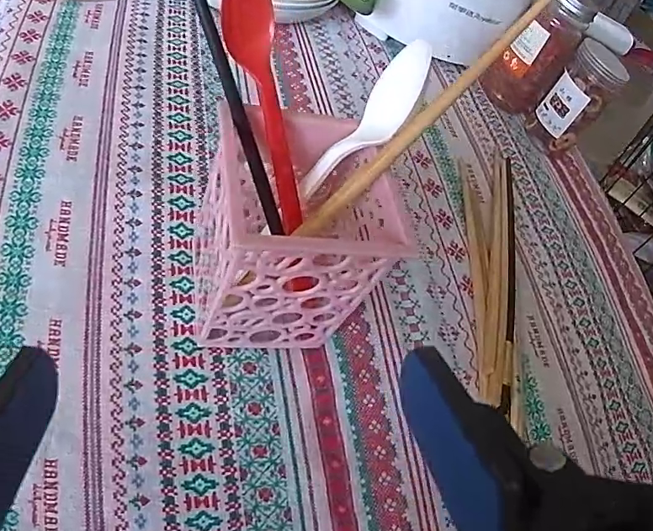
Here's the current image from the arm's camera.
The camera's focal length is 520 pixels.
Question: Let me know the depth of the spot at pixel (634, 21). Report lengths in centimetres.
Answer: 212.6 centimetres

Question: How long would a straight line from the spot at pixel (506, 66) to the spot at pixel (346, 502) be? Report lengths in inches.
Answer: 17.0 inches

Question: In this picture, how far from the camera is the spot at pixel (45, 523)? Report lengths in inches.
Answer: 7.0 inches

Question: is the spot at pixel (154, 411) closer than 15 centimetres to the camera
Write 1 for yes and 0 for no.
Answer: 0

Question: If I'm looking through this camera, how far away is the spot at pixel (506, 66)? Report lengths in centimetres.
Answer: 48.1 centimetres

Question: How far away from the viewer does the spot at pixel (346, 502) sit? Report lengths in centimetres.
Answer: 24.0 centimetres

